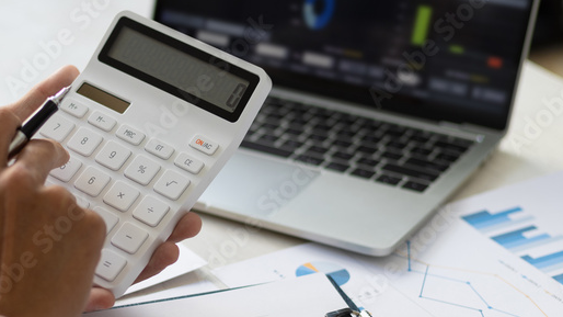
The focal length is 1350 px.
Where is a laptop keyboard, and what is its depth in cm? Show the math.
Pixel: (355, 144)
Endpoints: (252, 126), (458, 159)
Apparent size = √((458 − 252)² + (159 − 126)²) = 209 px
Physical size ≈ 13.1 cm
Depth = focal length × physical size ÷ apparent size = 1350 × 13.1 ÷ 209 = 84.6 cm
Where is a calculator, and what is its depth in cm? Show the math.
Pixel: (150, 135)
Endpoints: (95, 282), (187, 36)
Apparent size = √((187 − 95)² + (282 − 36)²) = 263 px
Physical size ≈ 13.9 cm
Depth = focal length × physical size ÷ apparent size = 1350 × 13.9 ÷ 263 = 71.3 cm
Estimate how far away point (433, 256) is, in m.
0.756
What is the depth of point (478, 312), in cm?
71.2
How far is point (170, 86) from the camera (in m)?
0.734
